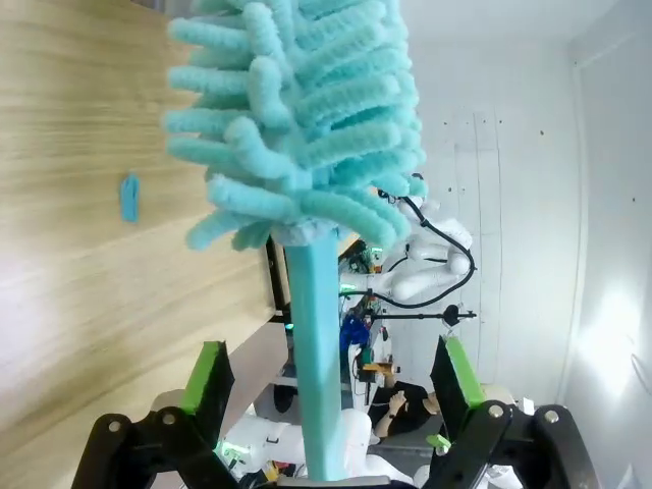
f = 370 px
(1) How far back is the surface at 593,140 relative to the surface at 618,153, as seen by the camera?
(A) 0.10 m (B) 0.19 m (C) 0.36 m
Solution: (C)
(2) Along the viewing direction, how far away is the surface at 601,207?
(A) 4.25 m (B) 2.27 m
Solution: (B)
(3) Depth of the surface at 347,336 from the viewer?
(A) 2.04 m (B) 1.35 m (C) 0.89 m (D) 3.08 m
Solution: (A)
(4) Please report the distance between the lens and the surface at 541,355.
(A) 8.46 m (B) 3.08 m (C) 5.10 m (D) 1.86 m
Solution: (B)
